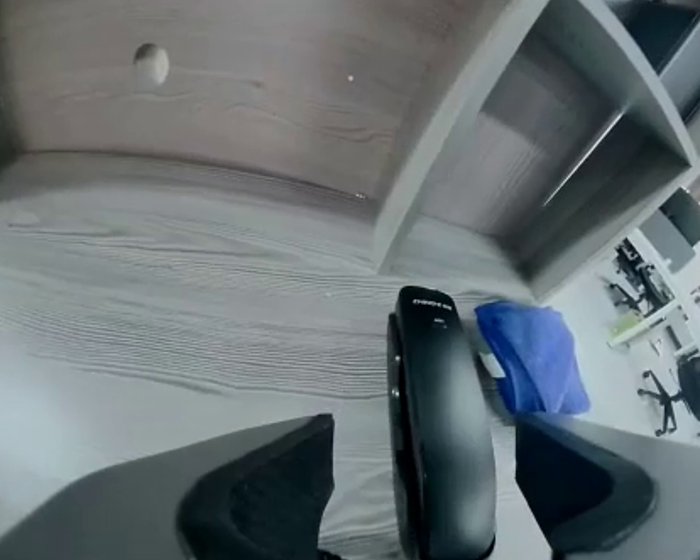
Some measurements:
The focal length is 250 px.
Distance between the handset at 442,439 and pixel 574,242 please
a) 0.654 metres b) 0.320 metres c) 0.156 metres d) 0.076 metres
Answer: b
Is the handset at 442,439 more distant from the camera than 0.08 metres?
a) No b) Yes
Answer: b
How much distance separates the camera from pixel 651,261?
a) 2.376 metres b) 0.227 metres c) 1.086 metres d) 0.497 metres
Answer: c
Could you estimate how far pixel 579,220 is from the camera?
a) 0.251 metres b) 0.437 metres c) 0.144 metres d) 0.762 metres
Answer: a
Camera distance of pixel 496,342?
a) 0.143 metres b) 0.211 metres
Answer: b
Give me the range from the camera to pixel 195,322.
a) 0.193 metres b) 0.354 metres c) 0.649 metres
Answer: a
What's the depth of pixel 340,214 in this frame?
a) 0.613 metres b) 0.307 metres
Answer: b
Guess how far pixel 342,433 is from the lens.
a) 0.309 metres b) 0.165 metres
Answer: b
